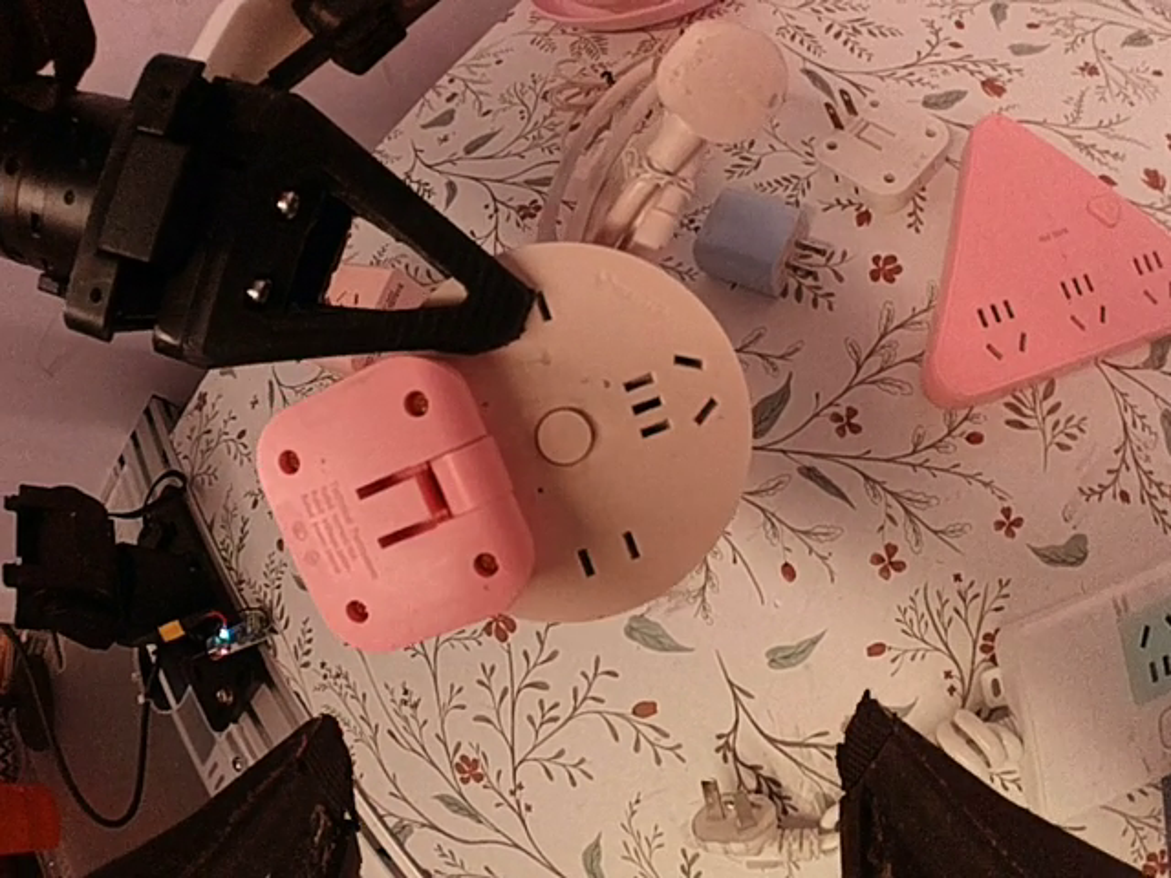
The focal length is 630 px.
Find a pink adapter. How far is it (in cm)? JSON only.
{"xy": [385, 476], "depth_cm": 13.6}
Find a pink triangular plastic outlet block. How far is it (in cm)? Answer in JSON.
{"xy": [1058, 266], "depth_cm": 19.9}
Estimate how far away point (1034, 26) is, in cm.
26.4
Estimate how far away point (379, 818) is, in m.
0.280
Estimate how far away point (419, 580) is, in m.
0.139
